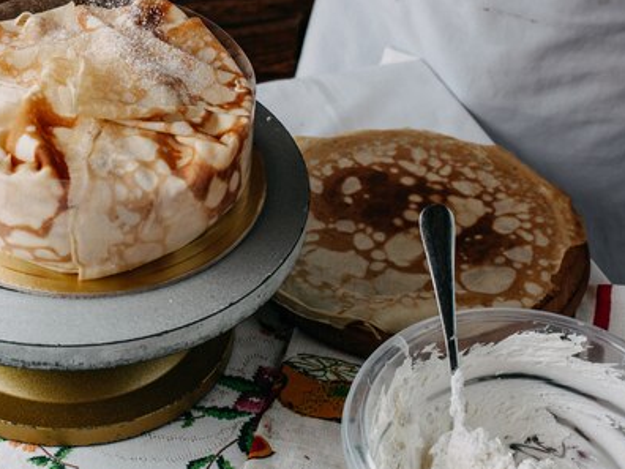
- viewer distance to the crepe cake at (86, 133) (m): 1.017
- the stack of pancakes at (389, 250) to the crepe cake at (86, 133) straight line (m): 0.290
